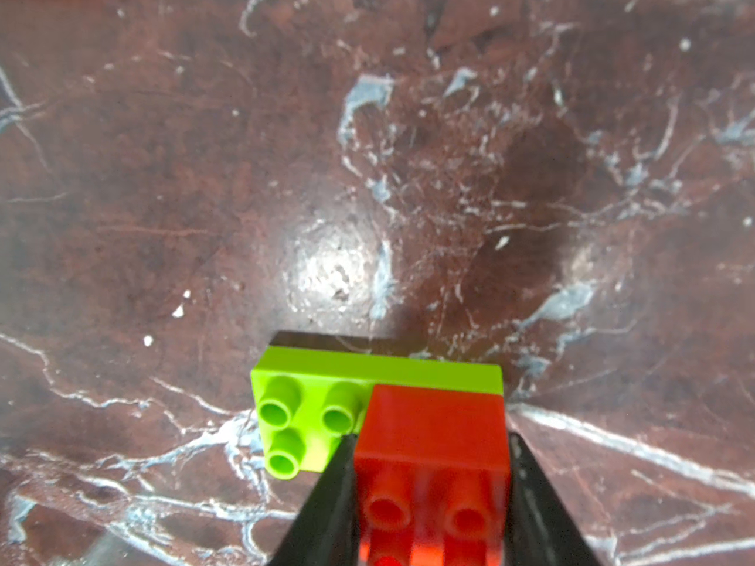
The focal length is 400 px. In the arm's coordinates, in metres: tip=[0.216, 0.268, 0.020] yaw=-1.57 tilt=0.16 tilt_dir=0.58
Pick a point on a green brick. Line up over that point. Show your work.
Green brick: pixel (301, 397)
Where the gripper would land: (431, 451)
Gap right in the image ≈ -0.035 m
Gap up in the image ≈ 0.007 m
Image right, in the arm's axes = (cos(yaw), sin(yaw)) = (cos(-1.57), sin(-1.57)) = (0.001, -1.000)
Image up, in the arm's axes = (-sin(yaw), cos(yaw)) = (1.000, 0.001)
Move = gap right · image right + gap up · image up = -0.035 · (0.001, -1.000) + 0.007 · (1.000, 0.001) = (0.007, 0.035) m
Target = tip + move = (0.216, 0.268) + (0.007, 0.035) = (0.223, 0.303) m
Distance to move = √(0.007² + 0.035²) = 0.036 m
Lined up before the move (within 0.02 m)? 0.036 ≥ 0.02, so no
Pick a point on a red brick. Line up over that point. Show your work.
Red brick: pixel (435, 422)
Where the gripper would land: (431, 451)
Gap right in the image ≈ 0.001 m
Gap up in the image ≈ 0.012 m
Image right, in the arm's axes = (cos(yaw), sin(yaw)) = (cos(-1.57), sin(-1.57)) = (0.001, -1.000)
Image up, in the arm's axes = (-sin(yaw), cos(yaw)) = (1.000, 0.001)
Move = gap right · image right + gap up · image up = 0.001 · (0.001, -1.000) + 0.012 · (1.000, 0.001) = (0.012, -0.001) m
Target = tip + move = (0.216, 0.268) + (0.012, -0.001) = (0.228, 0.267) m
Distance to move = √(0.012² + (-0.001)²) = 0.012 m
Lined up before the move (within 0.02 m)? 0.012 < 0.02, so yes
